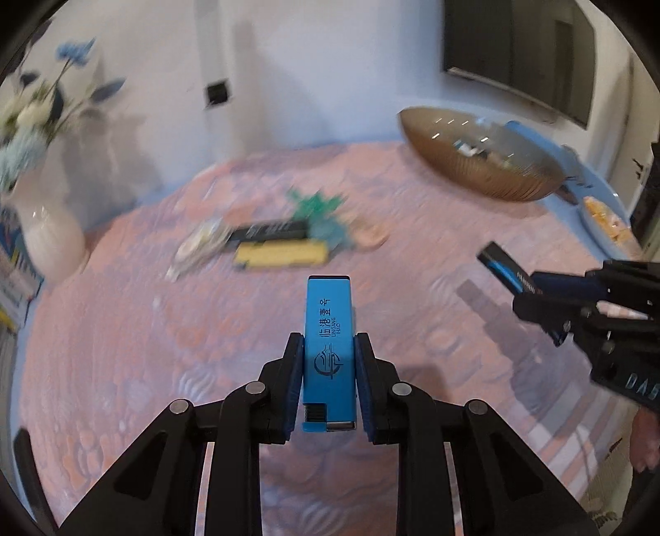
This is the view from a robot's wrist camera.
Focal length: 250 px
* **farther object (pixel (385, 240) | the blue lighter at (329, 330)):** Pixel (385, 240)
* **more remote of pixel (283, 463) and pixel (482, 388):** Pixel (482, 388)
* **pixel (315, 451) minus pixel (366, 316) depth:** -0.059 metres
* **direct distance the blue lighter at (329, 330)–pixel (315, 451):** 0.074 metres
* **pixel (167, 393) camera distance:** 0.138 metres
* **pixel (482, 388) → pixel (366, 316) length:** 0.099 metres
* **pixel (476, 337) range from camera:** 0.160 metres
